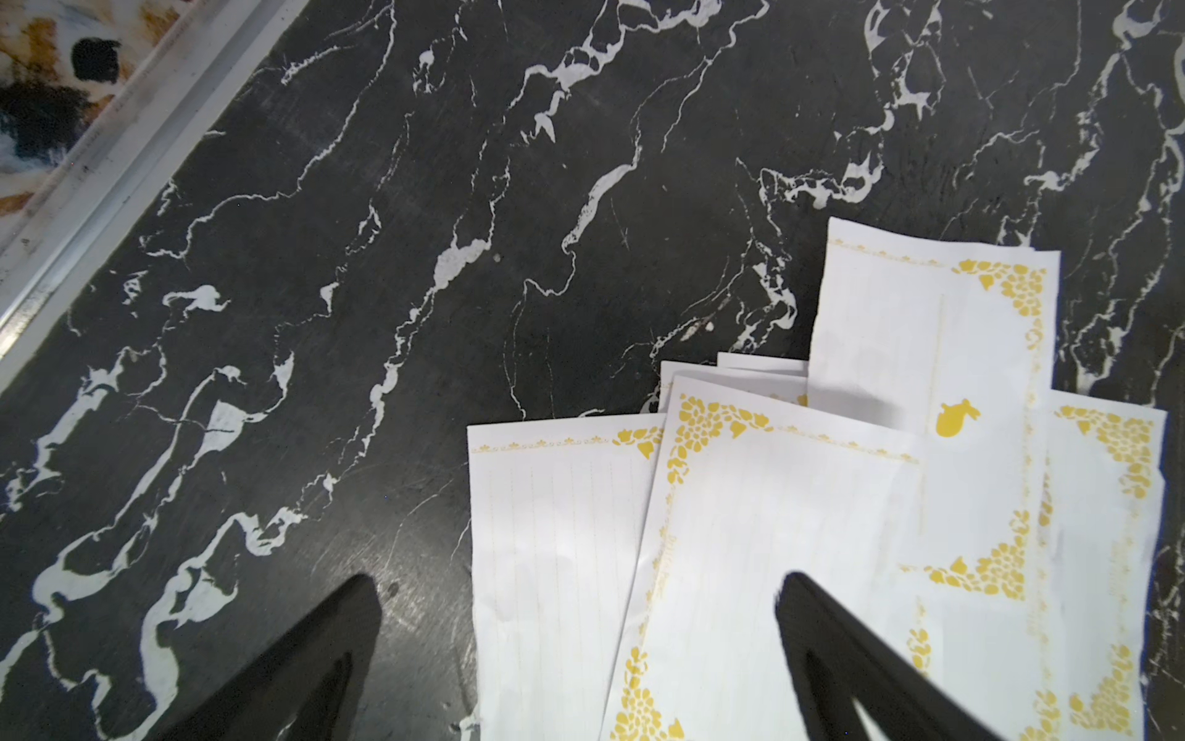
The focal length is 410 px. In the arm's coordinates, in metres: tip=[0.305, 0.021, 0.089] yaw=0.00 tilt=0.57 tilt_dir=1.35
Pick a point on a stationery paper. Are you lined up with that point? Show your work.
Stationery paper: at (561, 477)
Spot straight below the gripper: (554, 509)
Gap right in the picture ≈ 0.003 m
Gap up in the picture ≈ 0.012 m
Picture right, in the arm's axes = (cos(yaw), sin(yaw)) = (cos(0.00), sin(0.00)) = (1.000, 0.000)
Picture up, in the arm's axes = (-sin(yaw), cos(yaw)) = (0.000, 1.000)
Move = gap right × picture right + gap up × picture up = 0.003 × (1.000, 0.000) + 0.012 × (0.000, 1.000) = (0.003, 0.012) m
Goal = tip + move = (0.305, 0.021) + (0.003, 0.012) = (0.308, 0.033) m
Length of the move = √(0.003² + 0.012²) = 0.012 m
Lined up (within 0.02 m)? 0.012 < 0.02, so yes
